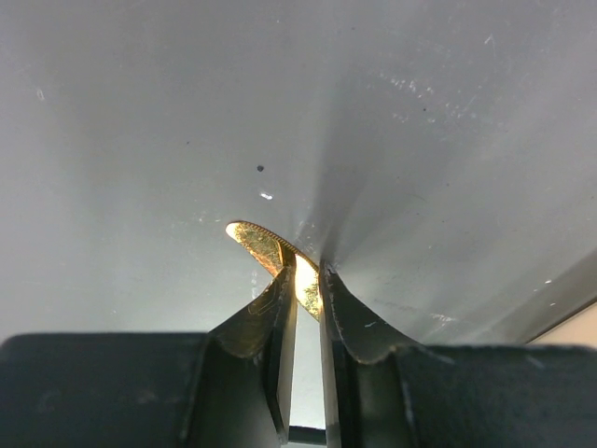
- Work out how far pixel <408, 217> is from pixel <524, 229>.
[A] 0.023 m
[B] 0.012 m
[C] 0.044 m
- C
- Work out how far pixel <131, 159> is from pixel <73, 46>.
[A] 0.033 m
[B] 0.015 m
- A
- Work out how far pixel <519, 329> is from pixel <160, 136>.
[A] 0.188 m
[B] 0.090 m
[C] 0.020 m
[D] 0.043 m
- A
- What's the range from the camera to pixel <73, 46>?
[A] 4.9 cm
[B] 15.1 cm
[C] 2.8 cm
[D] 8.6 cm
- D
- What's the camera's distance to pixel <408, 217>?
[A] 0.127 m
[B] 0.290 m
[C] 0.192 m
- A
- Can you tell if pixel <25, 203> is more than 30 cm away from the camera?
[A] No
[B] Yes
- A
